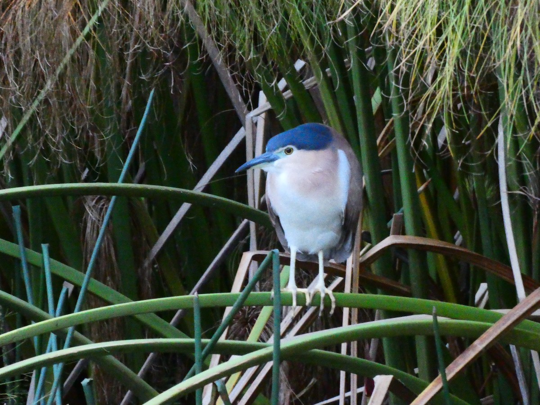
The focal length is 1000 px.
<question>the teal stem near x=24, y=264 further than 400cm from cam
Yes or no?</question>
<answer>no</answer>
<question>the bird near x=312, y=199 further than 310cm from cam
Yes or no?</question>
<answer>no</answer>
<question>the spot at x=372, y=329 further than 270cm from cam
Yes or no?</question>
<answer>no</answer>
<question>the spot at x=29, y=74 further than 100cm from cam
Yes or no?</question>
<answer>yes</answer>
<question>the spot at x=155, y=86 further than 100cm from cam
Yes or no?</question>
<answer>yes</answer>
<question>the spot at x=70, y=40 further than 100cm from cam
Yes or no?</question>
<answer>yes</answer>
